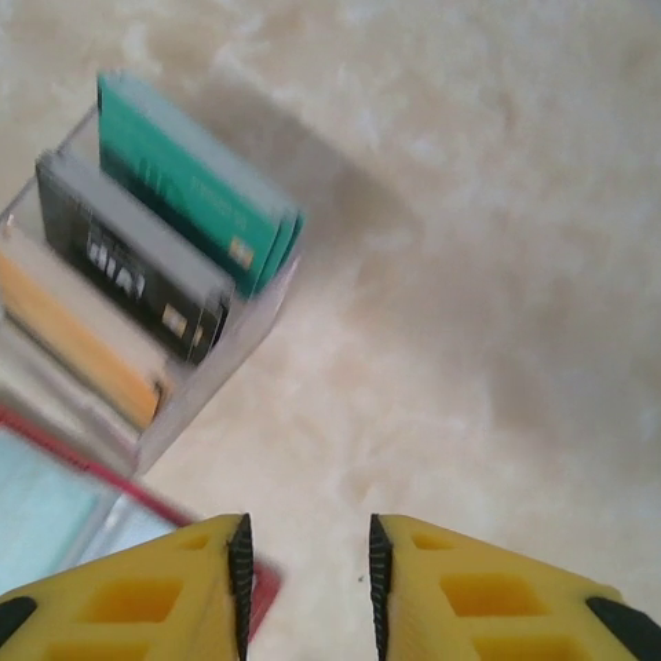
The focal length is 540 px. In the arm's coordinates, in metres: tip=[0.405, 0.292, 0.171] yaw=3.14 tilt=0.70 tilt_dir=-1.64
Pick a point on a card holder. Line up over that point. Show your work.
Card holder: pixel (10, 508)
Spot straight below the gripper: (288, 497)
Gap right in the image ≈ -0.119 m
Gap up in the image ≈ -0.004 m
Image right, in the arm's axes = (cos(yaw), sin(yaw)) = (cos(3.14), sin(3.14)) = (-1.000, 0.002)
Image up, in the arm's axes = (-sin(yaw), cos(yaw)) = (-0.002, -1.000)
Move = gap right * image right + gap up * image up = -0.119 * (-1.000, 0.002) + (-0.004) * (-0.002, -1.000) = (0.119, 0.004) m
Goal = tip + move = (0.405, 0.292) + (0.119, 0.004) = (0.524, 0.296) m
Length of the move = sqrt(0.119^2 + 0.004^2) = 0.119 m
Already lined up (within 0.02 m)? 0.119 >= 0.02, so no
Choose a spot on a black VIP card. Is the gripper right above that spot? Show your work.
Black VIP card: pixel (148, 269)
Spot straight below the gripper: (288, 497)
Gap right in the image ≈ -0.055 m
Gap up in the image ≈ 0.085 m
Image right, in the arm's axes = (cos(yaw), sin(yaw)) = (cos(3.14), sin(3.14)) = (-1.000, 0.002)
Image up, in the arm's axes = (-sin(yaw), cos(yaw)) = (-0.002, -1.000)
Move = gap right * image right + gap up * image up = -0.055 * (-1.000, 0.002) + 0.085 * (-0.002, -1.000) = (0.055, -0.085) m
Goal = tip + move = (0.405, 0.292) + (0.055, -0.085) = (0.460, 0.207) m
Length of the move = sqrt(0.055^2 + (-0.085)^2) = 0.101 m
Lined up (within 0.02 m)? 0.101 >= 0.02, so no
